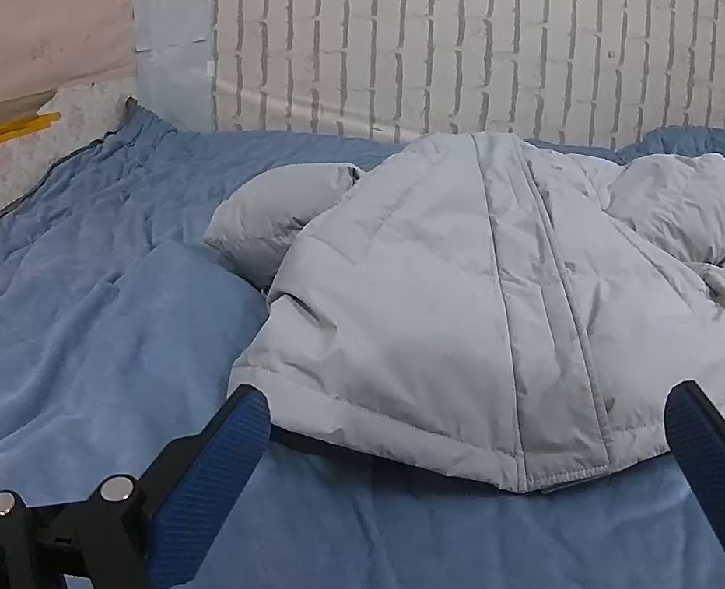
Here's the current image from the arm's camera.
Which has the larger depth value, pixel column 724, row 336 or pixel column 621, row 91? Tell me briefly. Answer: Pixel column 621, row 91 is the more distant one.
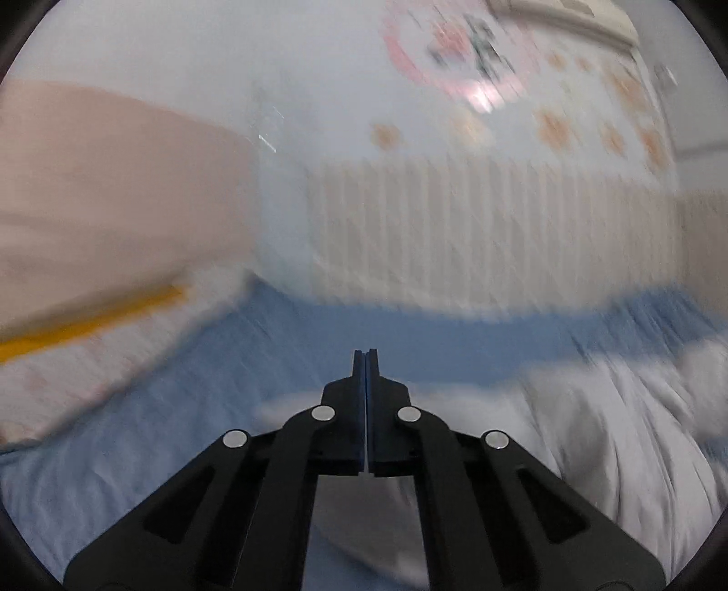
Which has the larger depth value, pixel column 390, row 229 or pixel column 162, row 161? Tell me briefly. Answer: Pixel column 390, row 229 is the more distant one.
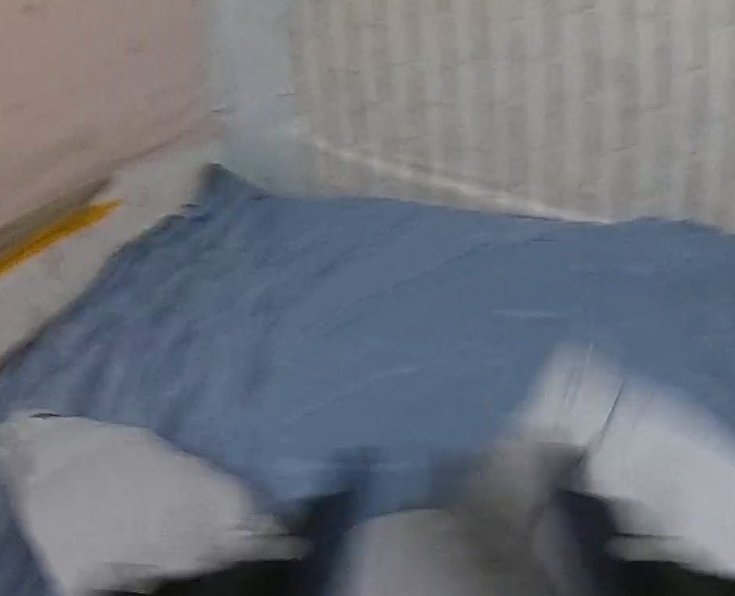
Which has the larger depth value, pixel column 544, row 106 or pixel column 266, row 321? Tell me briefly. Answer: Pixel column 544, row 106 is the more distant one.
